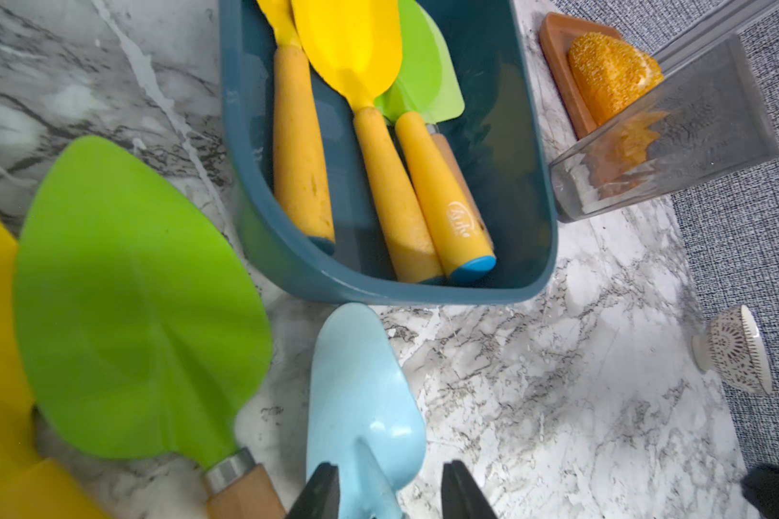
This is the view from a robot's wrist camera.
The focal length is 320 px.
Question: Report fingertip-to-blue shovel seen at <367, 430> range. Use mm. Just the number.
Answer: 39

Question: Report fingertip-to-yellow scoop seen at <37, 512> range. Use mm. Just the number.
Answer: 90

